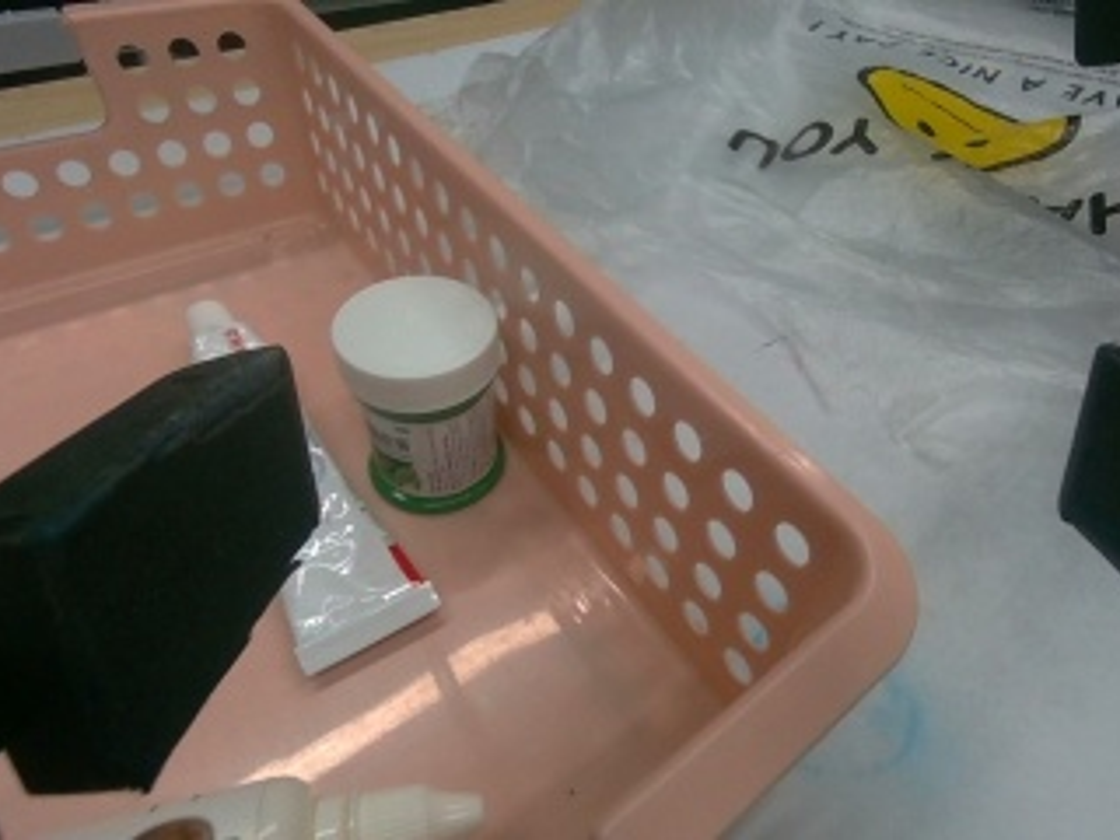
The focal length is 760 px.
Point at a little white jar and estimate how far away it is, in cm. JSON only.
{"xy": [418, 344], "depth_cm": 18.5}
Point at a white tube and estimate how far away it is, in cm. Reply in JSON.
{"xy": [358, 593], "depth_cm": 18.9}
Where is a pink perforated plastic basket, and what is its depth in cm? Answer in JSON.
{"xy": [673, 621], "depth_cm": 18.8}
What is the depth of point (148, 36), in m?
0.242
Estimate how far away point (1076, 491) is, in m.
0.082
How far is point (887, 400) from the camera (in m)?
0.265
